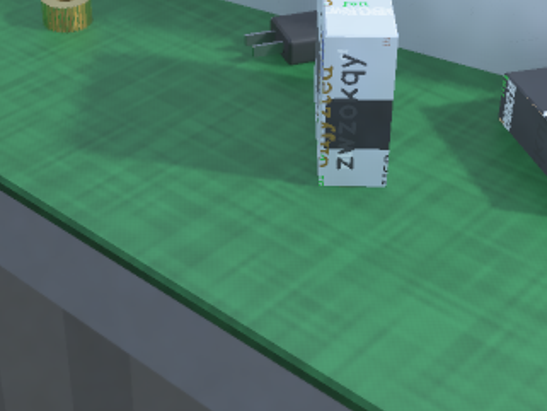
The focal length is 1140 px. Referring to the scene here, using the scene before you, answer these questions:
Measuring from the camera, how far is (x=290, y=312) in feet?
1.410

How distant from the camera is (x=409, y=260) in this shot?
0.456m

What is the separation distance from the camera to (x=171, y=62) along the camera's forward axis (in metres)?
0.584

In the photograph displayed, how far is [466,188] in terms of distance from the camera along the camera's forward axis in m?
0.497

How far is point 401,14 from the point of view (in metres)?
0.589
